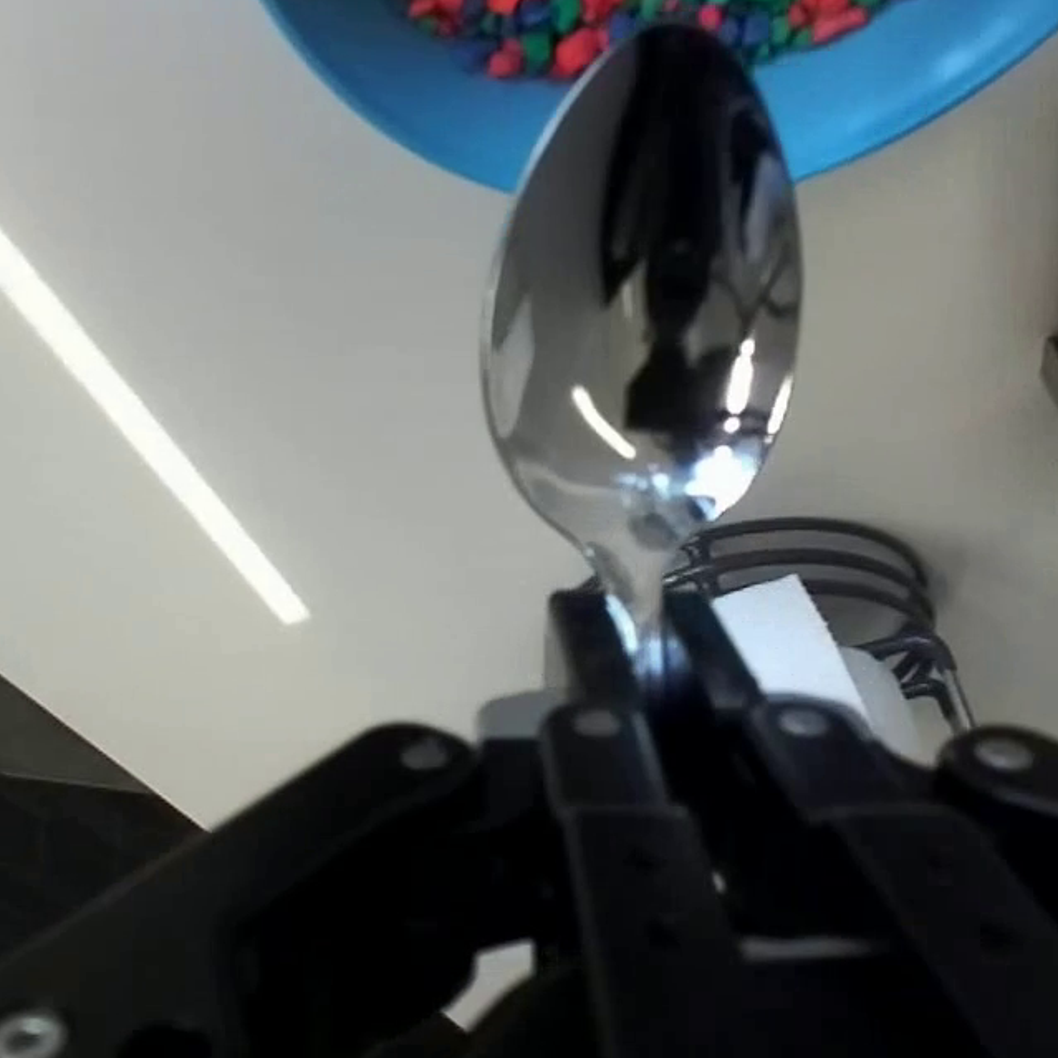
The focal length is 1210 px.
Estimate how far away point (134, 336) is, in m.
0.372
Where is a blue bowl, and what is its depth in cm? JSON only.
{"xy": [865, 88], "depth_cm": 25.1}
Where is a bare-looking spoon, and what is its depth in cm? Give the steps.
Position in the image: (643, 287)
Endpoints: (486, 329), (793, 357)
Size in the image = √((793 - 486)² + (357 - 329)²) = 308 px
Real size ≈ 3.8 cm
Depth = focal length × real size / size in the image = 1210 × 3.8 / 308 = 14.9 cm
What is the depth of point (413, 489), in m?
0.445
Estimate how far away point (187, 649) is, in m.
0.523
